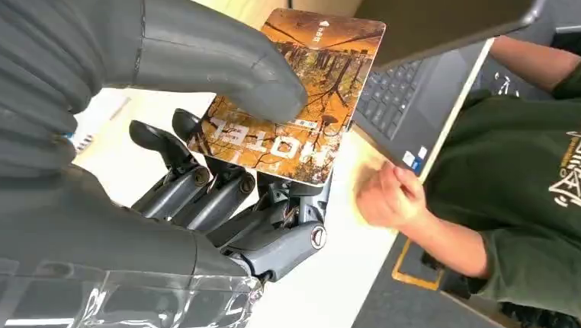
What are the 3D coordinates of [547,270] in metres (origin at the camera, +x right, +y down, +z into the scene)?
(0.407, 0.169, 0.507)

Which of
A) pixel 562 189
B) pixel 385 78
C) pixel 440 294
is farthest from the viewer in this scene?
pixel 440 294

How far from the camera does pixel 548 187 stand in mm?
574

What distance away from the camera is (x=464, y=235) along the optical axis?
0.507 meters

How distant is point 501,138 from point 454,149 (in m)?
0.092

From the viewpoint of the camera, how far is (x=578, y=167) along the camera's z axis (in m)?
0.559

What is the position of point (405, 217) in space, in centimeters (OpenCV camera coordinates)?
(14.5, 6.7, 41.3)

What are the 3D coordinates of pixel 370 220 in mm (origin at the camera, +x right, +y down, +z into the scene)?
(109, 76, 445)

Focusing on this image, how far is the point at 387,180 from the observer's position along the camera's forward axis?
40.3 cm

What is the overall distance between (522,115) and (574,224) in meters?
0.227

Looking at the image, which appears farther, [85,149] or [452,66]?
[452,66]

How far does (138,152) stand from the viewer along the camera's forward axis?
280 millimetres

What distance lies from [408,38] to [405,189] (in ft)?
0.808

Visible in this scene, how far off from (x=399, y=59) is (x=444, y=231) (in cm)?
34.9

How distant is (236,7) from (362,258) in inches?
14.66

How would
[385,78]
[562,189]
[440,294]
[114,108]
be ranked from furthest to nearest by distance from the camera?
[440,294] → [562,189] → [385,78] → [114,108]

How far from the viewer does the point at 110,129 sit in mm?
259

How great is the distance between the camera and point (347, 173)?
429 mm

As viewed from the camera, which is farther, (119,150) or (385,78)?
(385,78)

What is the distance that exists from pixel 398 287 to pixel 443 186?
1256 millimetres

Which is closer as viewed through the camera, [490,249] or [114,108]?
[114,108]

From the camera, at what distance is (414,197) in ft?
1.382

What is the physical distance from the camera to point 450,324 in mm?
2220
